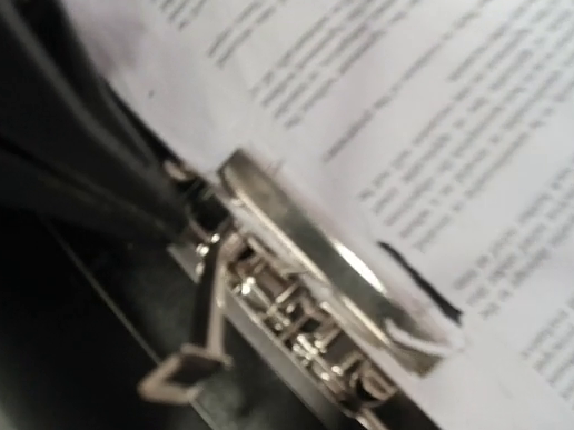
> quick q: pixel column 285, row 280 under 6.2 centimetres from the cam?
no
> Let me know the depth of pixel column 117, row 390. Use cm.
around 14.7 centimetres
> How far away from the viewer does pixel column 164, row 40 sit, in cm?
around 15.7 centimetres
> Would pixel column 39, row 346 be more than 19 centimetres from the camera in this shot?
no
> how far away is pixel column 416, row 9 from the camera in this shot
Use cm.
around 14.3 centimetres
